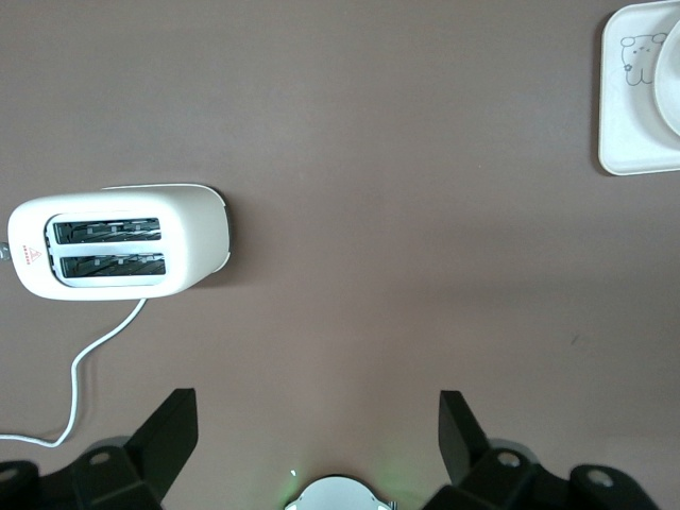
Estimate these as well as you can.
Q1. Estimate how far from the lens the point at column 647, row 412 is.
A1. 67.3 cm

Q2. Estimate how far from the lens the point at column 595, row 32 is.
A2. 55.4 cm

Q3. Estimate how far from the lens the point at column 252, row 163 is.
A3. 61.2 cm

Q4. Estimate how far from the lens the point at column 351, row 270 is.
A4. 64.1 cm

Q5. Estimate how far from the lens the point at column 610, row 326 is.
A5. 64.3 cm

